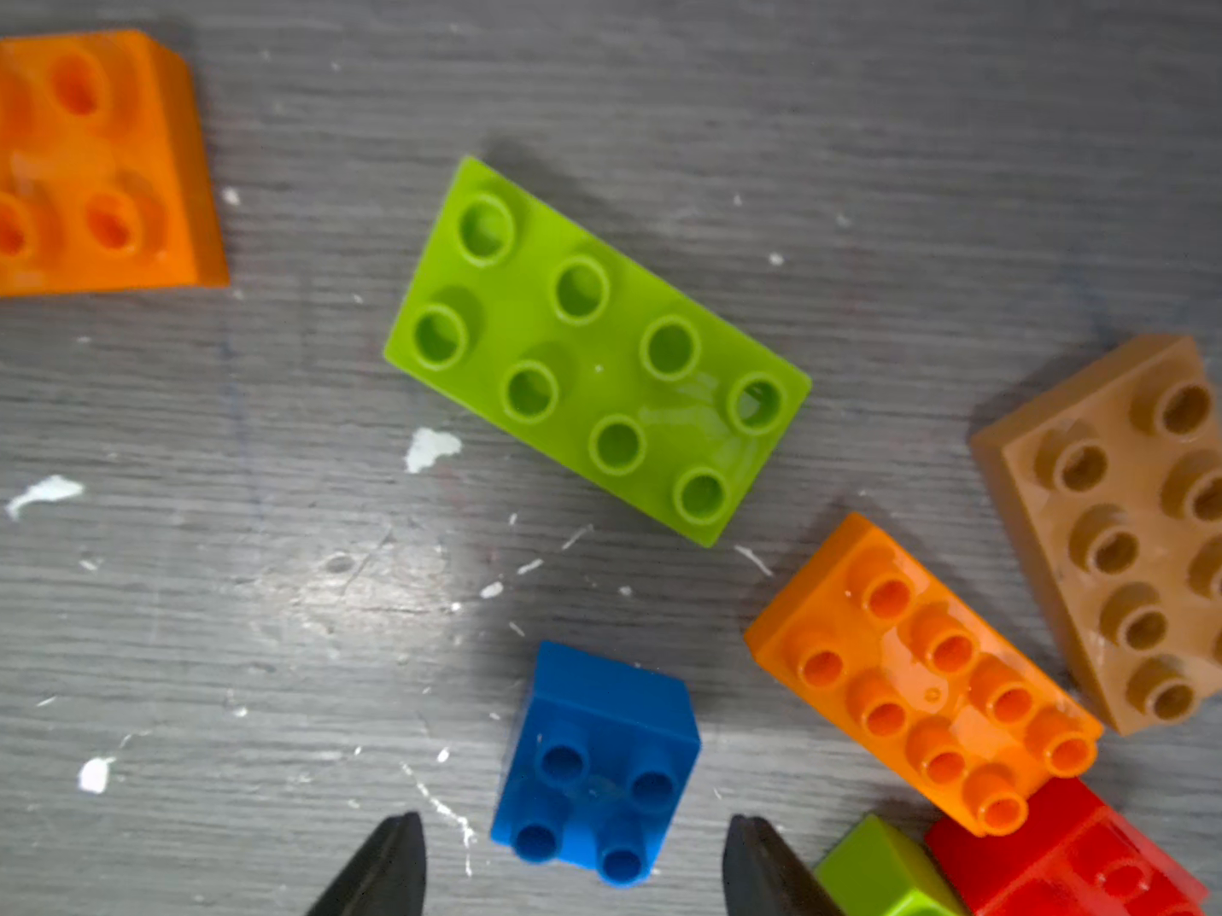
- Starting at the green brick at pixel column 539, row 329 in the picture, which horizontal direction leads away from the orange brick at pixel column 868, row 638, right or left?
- left
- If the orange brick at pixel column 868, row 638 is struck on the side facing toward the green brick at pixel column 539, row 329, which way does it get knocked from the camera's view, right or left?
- right
